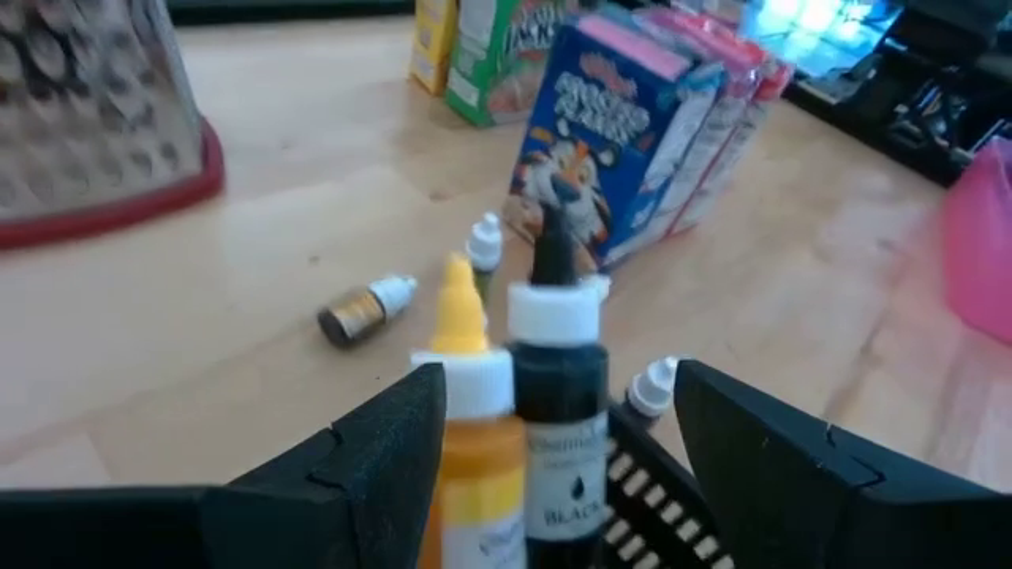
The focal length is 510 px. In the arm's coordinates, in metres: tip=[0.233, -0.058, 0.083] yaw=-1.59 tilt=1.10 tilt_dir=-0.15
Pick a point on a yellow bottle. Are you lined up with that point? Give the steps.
Yellow bottle: pixel (467, 425)
Going straight down, the gripper lands at: (525, 434)
Error right in the picture ≈ -0.016 m
Error up in the picture ≈ -0.001 m
Picture right, in the arm's axes = (cos(yaw), sin(yaw)) = (cos(-1.59), sin(-1.59)) = (-0.019, -1.000)
Picture up, in the arm's axes = (-sin(yaw), cos(yaw)) = (1.000, -0.019)
Move = error right × picture right + error up × picture up = -0.016 × (-0.019, -1.000) + (-0.001) × (1.000, -0.019) = (-0.001, 0.016) m
Target = tip + move = (0.233, -0.058) + (-0.001, 0.016) = (0.232, -0.042) m
Distance to move = √((-0.001)² + 0.016²) = 0.016 m
Lined up (within 0.02 m)? 0.016 < 0.02, so yes
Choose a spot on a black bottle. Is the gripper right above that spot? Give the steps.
Black bottle: pixel (557, 413)
Going straight down, the gripper lands at: (525, 434)
Error right in the picture ≈ 0.009 m
Error up in the picture ≈ 0.008 m
Picture right, in the arm's axes = (cos(yaw), sin(yaw)) = (cos(-1.59), sin(-1.59)) = (-0.019, -1.000)
Picture up, in the arm's axes = (-sin(yaw), cos(yaw)) = (1.000, -0.019)
Move = error right × picture right + error up × picture up = 0.009 × (-0.019, -1.000) + 0.008 × (1.000, -0.019) = (0.008, -0.009) m
Target = tip + move = (0.233, -0.058) + (0.008, -0.009) = (0.241, -0.067) m
Distance to move = √(0.008² + (-0.009)²) = 0.012 m
Lined up (within 0.02 m)? 0.012 < 0.02, so yes
